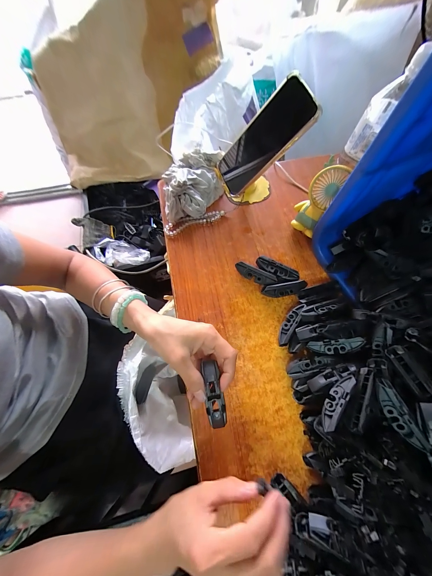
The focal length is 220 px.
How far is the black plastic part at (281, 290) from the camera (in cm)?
34.5
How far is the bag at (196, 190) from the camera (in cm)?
40.2
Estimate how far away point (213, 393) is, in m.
0.236
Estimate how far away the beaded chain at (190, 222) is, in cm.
39.9
